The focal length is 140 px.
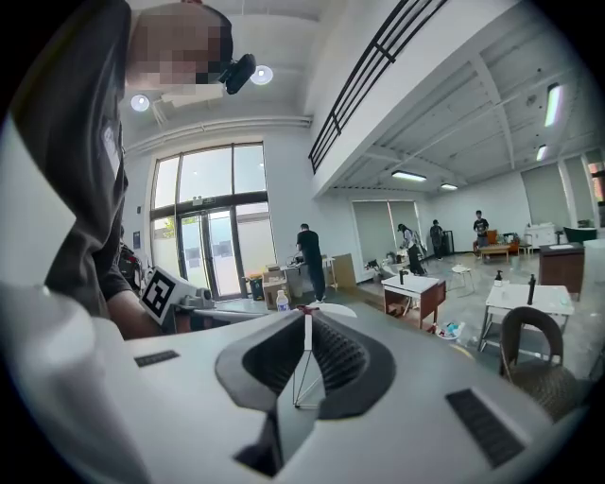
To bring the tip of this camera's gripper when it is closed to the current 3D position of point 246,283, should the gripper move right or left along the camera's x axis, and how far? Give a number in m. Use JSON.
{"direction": "left", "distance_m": 1.538}

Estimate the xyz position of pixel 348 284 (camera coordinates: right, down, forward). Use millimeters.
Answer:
(1090, 1152, 3641)

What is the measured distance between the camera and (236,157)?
351.6 centimetres

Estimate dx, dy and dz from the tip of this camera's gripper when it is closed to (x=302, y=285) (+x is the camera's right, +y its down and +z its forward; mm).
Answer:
(-96, 964, 3095)

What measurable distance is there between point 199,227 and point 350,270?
4.14 metres

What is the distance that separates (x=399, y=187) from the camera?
4364 millimetres

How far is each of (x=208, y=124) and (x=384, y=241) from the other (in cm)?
641.1

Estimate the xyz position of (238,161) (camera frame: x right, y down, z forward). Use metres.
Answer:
(-1.956, -2.272, 3.523)

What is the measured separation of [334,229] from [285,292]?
2118 millimetres

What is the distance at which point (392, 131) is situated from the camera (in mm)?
1673

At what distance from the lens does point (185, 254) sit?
302.0cm

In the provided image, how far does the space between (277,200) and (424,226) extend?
5.83 m

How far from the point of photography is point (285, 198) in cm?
355.4

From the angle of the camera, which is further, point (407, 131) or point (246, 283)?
point (246, 283)

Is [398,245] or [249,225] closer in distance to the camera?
[249,225]

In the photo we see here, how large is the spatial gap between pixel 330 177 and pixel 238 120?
3.06 metres

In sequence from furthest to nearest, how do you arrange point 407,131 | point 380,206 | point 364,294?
point 380,206, point 364,294, point 407,131

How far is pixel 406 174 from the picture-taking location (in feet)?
8.19

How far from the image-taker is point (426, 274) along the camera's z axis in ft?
11.21

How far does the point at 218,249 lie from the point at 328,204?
3140mm

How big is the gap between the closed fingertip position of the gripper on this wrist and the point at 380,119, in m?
1.99

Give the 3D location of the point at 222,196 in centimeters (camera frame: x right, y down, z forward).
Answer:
(-221.5, -117.1, 331.9)

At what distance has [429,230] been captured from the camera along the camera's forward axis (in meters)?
4.87

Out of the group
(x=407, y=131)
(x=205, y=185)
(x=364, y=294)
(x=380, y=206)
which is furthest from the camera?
(x=380, y=206)

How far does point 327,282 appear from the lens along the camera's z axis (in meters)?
3.56

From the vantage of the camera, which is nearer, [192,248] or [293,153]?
[192,248]

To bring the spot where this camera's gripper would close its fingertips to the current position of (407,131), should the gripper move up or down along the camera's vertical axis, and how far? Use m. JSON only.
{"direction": "up", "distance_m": 1.761}
